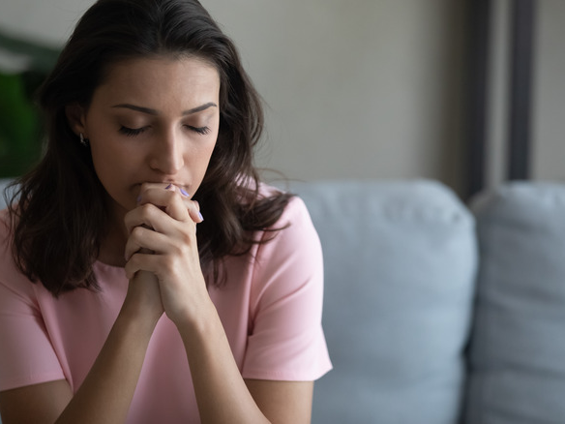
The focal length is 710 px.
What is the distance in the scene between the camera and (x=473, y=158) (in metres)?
2.75

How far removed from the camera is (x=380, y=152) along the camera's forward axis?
9.08 ft

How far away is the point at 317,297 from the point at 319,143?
1627mm

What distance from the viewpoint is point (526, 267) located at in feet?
4.80

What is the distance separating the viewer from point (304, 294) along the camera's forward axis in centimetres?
109

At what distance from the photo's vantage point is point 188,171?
0.96 m

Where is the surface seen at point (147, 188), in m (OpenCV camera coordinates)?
(-0.18, -0.03, 0.93)

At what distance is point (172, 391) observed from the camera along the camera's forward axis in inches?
44.0

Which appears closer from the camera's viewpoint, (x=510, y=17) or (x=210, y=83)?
(x=210, y=83)

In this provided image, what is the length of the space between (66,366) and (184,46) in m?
0.53

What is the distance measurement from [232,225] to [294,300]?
15 centimetres

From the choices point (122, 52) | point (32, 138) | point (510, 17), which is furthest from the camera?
point (510, 17)

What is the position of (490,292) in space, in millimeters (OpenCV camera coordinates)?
(431, 168, 1488)

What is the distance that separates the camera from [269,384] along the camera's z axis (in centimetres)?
106

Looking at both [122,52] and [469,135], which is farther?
[469,135]

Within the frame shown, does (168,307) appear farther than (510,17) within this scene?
No

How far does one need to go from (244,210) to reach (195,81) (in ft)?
0.90

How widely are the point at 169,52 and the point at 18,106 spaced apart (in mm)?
1231

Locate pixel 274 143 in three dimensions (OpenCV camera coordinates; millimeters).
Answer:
(-31, -251, 2619)

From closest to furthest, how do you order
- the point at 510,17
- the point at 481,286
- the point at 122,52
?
the point at 122,52 < the point at 481,286 < the point at 510,17

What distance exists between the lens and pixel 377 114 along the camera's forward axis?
8.99 feet

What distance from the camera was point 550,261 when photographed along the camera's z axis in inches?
57.1

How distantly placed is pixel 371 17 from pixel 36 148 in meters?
1.35
